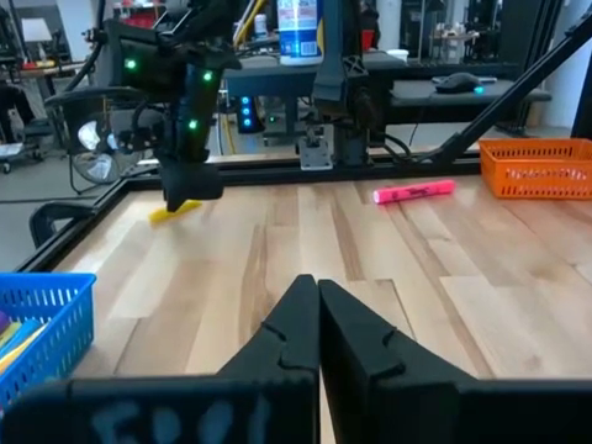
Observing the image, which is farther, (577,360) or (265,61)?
(265,61)

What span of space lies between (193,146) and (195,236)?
10.9 centimetres

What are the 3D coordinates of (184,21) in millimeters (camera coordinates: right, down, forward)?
(-111, -199, 393)

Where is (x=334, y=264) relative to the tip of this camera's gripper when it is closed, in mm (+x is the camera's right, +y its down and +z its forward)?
(33, 24, 304)

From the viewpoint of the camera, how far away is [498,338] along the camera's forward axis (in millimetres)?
306

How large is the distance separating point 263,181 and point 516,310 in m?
0.41

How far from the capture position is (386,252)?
0.43 metres

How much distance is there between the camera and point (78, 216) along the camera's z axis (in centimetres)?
50.5

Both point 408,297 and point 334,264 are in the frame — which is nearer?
point 408,297

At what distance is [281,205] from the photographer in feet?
1.83

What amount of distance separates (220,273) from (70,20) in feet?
17.38

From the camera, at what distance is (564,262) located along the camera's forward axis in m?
0.40

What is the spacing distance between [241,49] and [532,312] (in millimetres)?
971

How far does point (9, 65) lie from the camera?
11.469 feet

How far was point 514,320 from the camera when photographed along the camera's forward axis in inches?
12.76

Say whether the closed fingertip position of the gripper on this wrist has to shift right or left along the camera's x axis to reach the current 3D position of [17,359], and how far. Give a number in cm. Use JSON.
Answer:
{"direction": "left", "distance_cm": 17.2}

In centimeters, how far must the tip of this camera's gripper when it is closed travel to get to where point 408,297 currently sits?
26.8

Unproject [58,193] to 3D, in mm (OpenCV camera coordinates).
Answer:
(-1768, -215, 2908)

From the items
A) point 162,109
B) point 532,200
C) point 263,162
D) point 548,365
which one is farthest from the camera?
point 263,162

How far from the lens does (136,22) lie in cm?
41.3

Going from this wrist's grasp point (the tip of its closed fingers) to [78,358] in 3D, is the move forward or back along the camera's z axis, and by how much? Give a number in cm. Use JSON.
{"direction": "forward", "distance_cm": 18.8}

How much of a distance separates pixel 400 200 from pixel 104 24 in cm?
40.3

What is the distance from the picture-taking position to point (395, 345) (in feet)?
0.23

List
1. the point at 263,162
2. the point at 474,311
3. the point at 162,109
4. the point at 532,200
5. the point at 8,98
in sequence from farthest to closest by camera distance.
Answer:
1. the point at 8,98
2. the point at 263,162
3. the point at 532,200
4. the point at 162,109
5. the point at 474,311

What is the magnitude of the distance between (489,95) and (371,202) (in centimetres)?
52.9

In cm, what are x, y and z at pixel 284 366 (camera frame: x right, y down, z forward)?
(-0.2, 2.2, 6.1)
